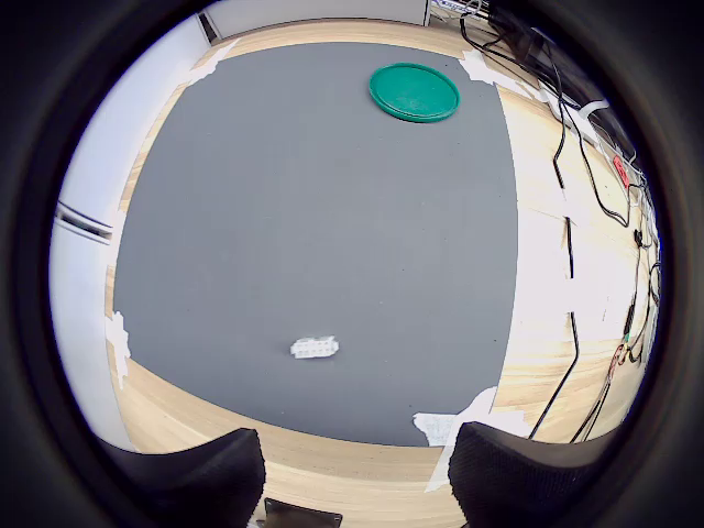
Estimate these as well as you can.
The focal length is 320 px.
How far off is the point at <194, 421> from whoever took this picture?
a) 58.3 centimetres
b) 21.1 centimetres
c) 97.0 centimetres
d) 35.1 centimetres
b)
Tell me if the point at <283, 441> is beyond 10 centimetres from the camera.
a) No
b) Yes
b)
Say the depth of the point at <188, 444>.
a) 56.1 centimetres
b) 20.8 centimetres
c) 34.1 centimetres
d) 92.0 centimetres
b)
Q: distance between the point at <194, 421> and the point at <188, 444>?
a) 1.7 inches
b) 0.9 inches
a)
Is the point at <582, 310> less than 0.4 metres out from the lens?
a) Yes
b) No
a)
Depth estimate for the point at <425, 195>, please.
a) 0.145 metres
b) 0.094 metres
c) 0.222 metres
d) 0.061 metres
c)
